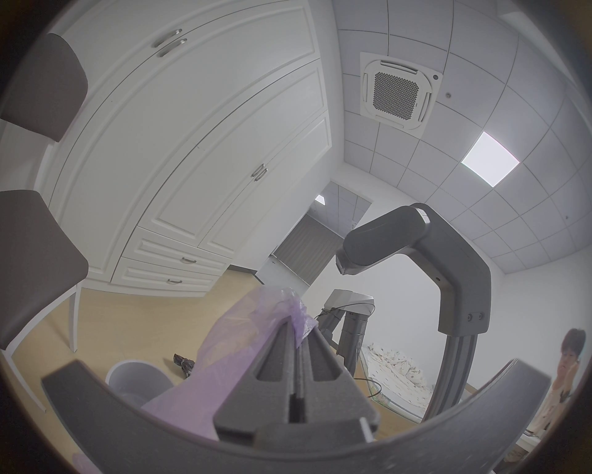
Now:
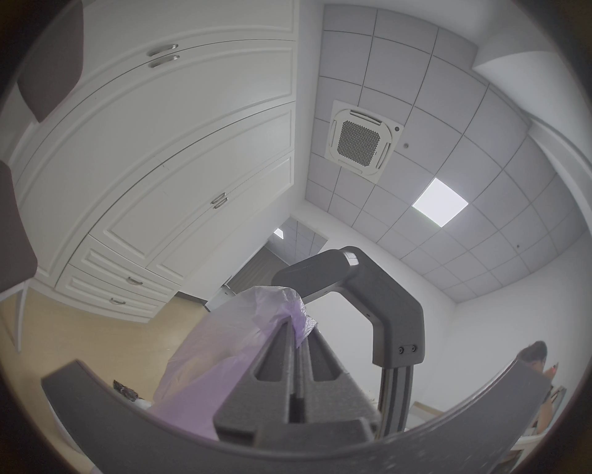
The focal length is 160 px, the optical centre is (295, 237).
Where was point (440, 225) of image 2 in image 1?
[492, 184]
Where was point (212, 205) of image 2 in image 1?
[252, 177]
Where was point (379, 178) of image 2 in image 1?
[423, 132]
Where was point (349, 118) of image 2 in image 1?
[381, 69]
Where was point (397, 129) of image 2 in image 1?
[435, 77]
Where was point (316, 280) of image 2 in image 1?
[389, 240]
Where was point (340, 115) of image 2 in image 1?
[371, 67]
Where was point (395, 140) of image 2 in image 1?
[435, 90]
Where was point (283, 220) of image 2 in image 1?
[324, 185]
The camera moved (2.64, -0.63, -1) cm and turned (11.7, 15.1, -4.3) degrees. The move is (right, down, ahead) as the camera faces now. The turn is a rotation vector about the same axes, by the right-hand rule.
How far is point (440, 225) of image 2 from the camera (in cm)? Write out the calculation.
In image 1: (492, 184)
Lens distortion: too large to triangulate
Estimated depth ≈ 173.6 cm
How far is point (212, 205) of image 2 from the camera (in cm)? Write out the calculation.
In image 1: (252, 177)
Lens distortion: too large to triangulate
Estimated depth ≈ 89.2 cm
